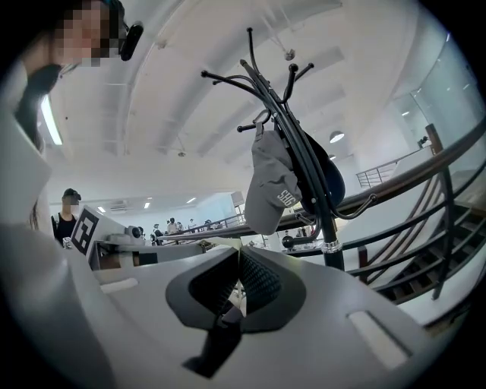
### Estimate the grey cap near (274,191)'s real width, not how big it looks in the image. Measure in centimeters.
9.8 centimeters

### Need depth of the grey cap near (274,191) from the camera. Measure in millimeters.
238 millimeters

